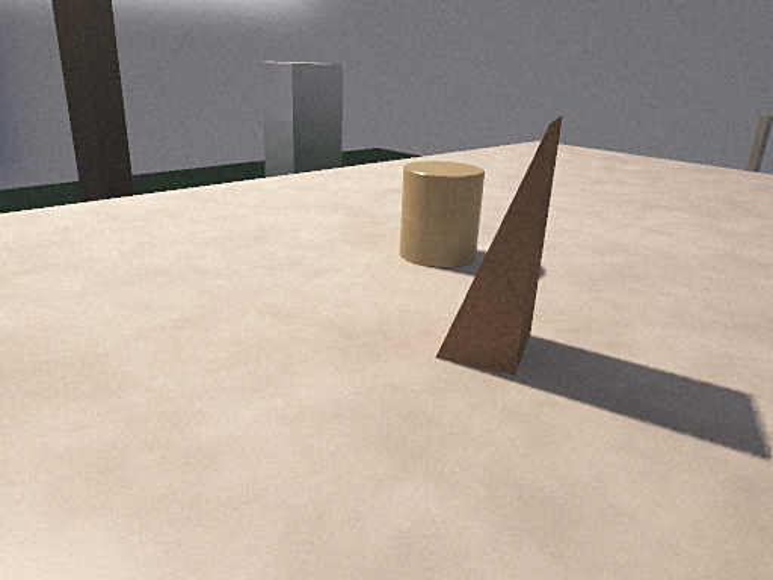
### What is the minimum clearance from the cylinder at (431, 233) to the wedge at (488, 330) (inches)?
3.8

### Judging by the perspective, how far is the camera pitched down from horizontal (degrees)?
22

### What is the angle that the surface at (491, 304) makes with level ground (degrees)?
90

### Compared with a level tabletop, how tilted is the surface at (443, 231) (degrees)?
90

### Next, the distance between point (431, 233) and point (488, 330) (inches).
6.3

